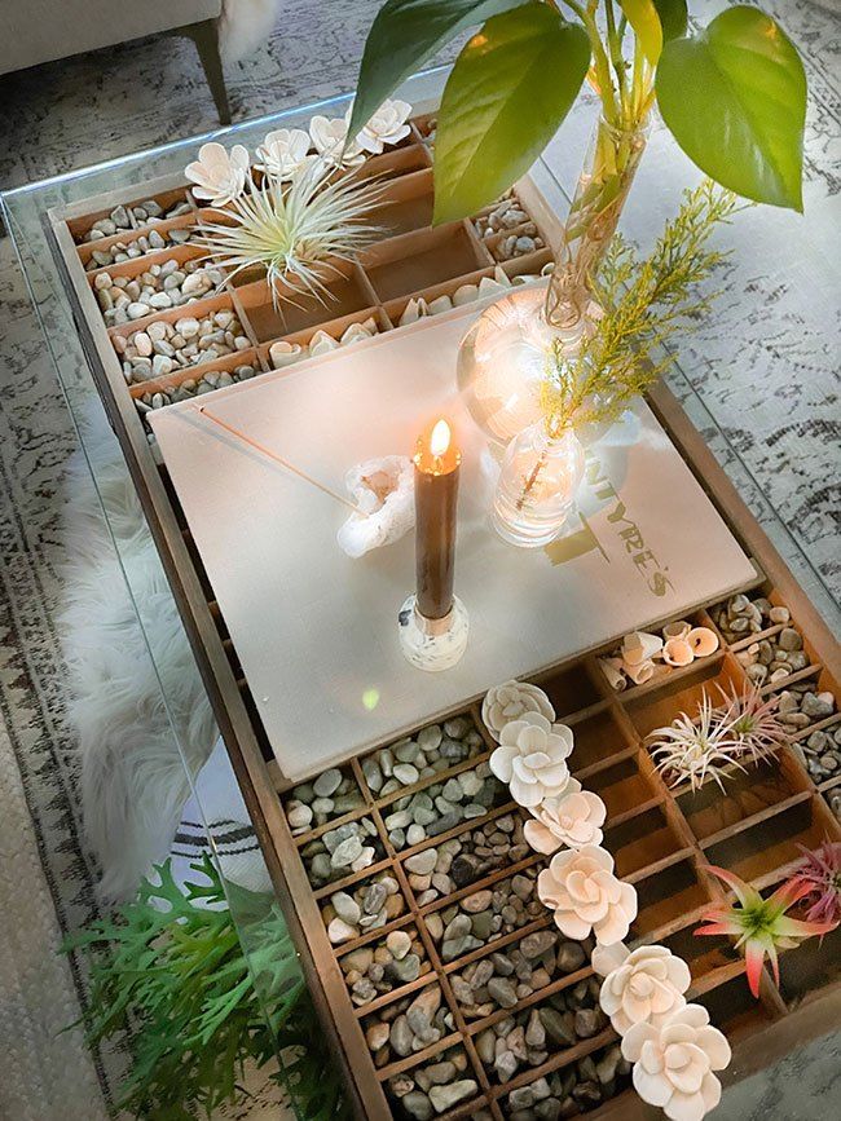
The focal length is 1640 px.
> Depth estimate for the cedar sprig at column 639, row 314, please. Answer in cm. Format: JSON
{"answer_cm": 112.2}
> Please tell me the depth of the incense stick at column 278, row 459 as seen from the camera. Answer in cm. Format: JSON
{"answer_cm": 130.6}
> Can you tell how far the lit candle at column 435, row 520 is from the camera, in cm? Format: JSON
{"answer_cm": 105.7}
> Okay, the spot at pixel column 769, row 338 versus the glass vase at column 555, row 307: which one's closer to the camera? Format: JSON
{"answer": "glass vase at column 555, row 307"}
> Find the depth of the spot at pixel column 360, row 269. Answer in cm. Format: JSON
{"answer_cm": 140.7}
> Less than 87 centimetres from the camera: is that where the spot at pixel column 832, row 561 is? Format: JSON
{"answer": false}
